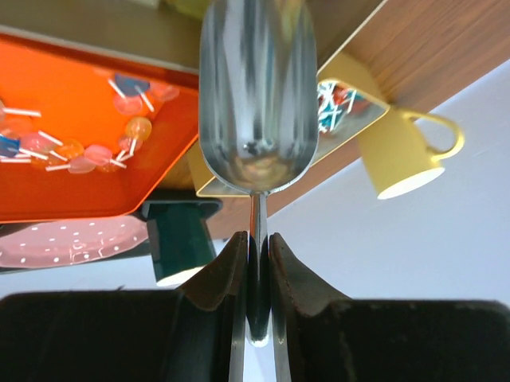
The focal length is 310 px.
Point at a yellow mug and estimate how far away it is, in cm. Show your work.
Pixel: (401, 162)
Opposite edges: (396, 108), (427, 182)
Span in the image = √((427 − 396)² + (182 − 108)²) = 80 px
Actual span ≈ 10.1 cm
Depth = focal length × actual span ÷ span in the image = 310 × 10.1 ÷ 80 = 39.1 cm
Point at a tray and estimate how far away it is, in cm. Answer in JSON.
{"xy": [59, 81], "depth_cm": 20.8}
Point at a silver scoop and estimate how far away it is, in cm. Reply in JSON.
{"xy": [257, 130], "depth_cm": 11.9}
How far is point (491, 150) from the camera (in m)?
0.415
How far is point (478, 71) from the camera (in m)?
0.392
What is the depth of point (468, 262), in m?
0.436
